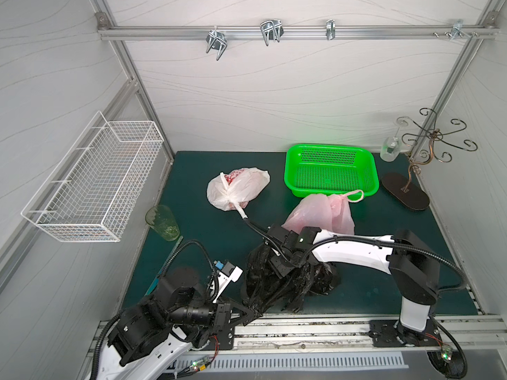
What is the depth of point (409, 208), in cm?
102.8
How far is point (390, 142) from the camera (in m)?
0.954
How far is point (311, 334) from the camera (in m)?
0.763
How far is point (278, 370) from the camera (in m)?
0.701
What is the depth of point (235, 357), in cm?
71.9
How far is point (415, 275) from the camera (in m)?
0.461
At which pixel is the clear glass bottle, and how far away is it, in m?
(391, 148), 0.983 m
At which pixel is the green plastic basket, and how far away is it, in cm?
(310, 168), 118.1 cm
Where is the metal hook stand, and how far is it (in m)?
(394, 184), 1.097 m
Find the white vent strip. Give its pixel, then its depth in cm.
(199, 362), 69.4 cm
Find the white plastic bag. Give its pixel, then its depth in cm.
(232, 190), 95.1 cm
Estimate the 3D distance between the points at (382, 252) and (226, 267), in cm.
34.7
